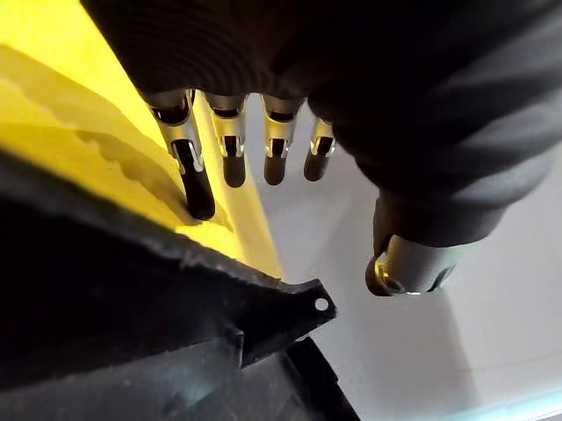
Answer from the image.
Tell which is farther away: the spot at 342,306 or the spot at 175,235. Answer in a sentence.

The spot at 342,306 is further away.

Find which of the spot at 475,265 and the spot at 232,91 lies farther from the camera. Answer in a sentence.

The spot at 475,265 lies farther out.

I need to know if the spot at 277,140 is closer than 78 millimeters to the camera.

No

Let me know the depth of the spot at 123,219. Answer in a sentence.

I'd estimate 63 millimeters.

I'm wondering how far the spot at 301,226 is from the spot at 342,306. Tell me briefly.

About 212 millimeters.

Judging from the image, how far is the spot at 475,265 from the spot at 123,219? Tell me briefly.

Looks like 690 millimeters.

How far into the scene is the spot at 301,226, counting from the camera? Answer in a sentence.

I'd say 668 millimeters.

